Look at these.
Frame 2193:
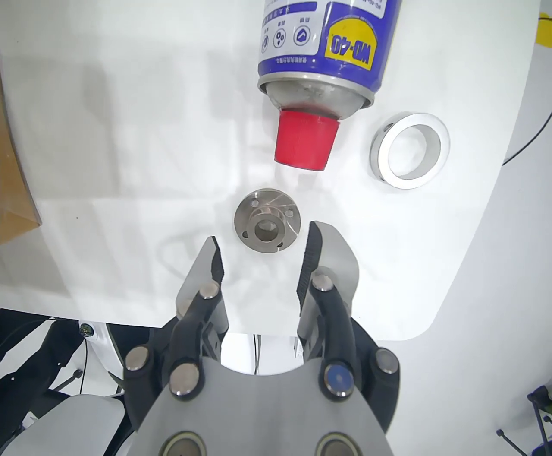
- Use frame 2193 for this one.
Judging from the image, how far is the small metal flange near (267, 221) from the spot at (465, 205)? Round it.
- The distance is about 17 cm.
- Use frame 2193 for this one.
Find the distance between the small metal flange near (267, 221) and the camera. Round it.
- The small metal flange near (267, 221) sits about 18 cm away.
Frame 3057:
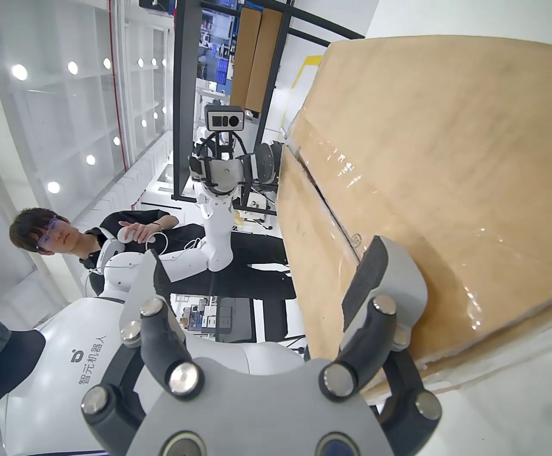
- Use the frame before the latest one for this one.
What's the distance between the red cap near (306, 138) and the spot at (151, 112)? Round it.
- I get 13 cm.
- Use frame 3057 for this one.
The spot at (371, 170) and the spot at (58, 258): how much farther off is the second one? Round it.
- Roughly 309 cm.
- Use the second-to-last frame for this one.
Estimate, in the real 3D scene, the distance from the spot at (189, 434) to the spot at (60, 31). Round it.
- approx 26 cm
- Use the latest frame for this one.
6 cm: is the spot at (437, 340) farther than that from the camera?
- yes
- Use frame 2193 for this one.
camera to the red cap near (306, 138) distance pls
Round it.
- Roughly 11 cm from the viewpoint.
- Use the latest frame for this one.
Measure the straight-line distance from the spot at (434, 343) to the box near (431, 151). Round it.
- Estimated: 9 cm.
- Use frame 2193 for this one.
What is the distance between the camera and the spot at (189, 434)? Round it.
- The camera is 5 cm from the spot at (189, 434).
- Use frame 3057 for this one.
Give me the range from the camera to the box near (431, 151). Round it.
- The camera is 10 cm from the box near (431, 151).
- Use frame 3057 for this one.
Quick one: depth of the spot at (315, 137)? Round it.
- Approximately 23 cm.
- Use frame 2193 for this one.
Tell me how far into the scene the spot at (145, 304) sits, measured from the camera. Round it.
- 24 cm, roughly.
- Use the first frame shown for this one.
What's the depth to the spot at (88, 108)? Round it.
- Close to 16 cm.
